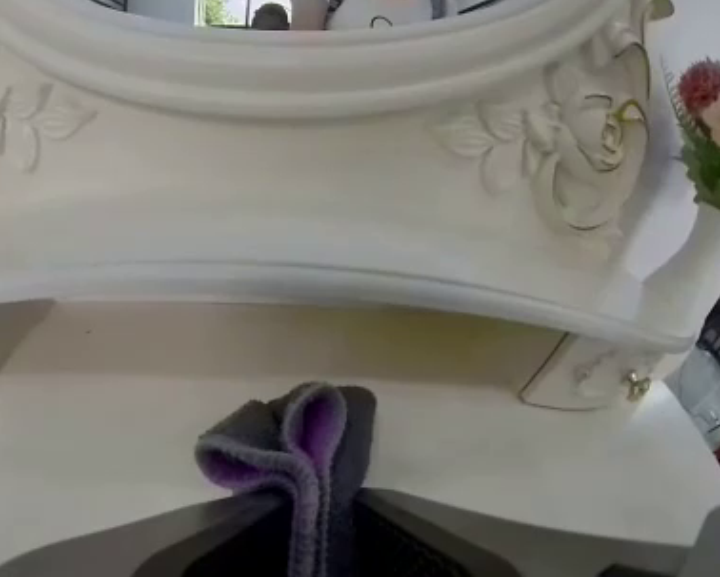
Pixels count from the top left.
In this picture, how far from the camera is the point at (185, 246)? Give it in mm. A rough figure will do.
Answer:
107
What depth does the camera see the point at (530, 518) at? Give it in mm. A rough figure will do.
Answer:
117
Give me the depth of the point at (73, 457). Give it in mm. A rough figure will do.
Answer:
85
Of the point at (115, 440) and the point at (109, 183), which is a longer way from the camera?
Answer:
point at (109, 183)
From this vantage point, how far off is the point at (189, 490)? Give it in mm. A rough figure will do.
Answer:
95
